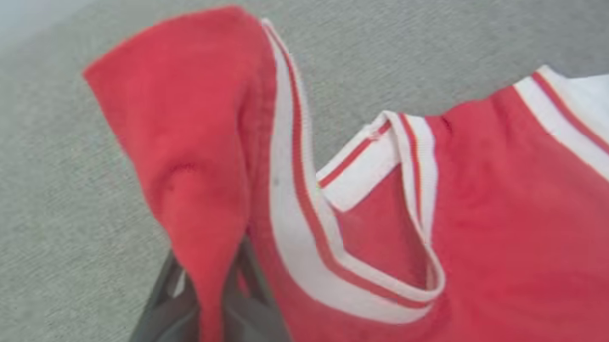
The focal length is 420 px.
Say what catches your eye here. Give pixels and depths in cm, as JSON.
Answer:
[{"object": "garment", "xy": [499, 300], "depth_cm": 16.6}]

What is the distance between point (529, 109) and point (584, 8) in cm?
9.1

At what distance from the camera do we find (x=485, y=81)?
0.758 feet

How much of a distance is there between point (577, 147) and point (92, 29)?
0.288m

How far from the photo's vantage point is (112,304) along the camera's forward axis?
174 millimetres

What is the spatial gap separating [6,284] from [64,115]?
0.104 meters

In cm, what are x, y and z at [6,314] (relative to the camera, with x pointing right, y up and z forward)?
(-14.1, -6.8, 17.2)

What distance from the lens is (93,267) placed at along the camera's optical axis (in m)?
0.183

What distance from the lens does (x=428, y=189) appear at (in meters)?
0.195

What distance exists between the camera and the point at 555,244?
0.580ft

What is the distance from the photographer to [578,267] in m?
0.170

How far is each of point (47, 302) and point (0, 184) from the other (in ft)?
0.268

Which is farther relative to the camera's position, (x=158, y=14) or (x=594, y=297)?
(x=158, y=14)

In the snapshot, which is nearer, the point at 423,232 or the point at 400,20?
the point at 423,232

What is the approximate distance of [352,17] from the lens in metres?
0.258

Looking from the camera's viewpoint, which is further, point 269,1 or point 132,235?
point 269,1

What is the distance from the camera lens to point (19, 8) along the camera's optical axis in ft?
1.278

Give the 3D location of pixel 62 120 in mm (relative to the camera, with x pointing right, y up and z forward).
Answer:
(-142, 31, 230)
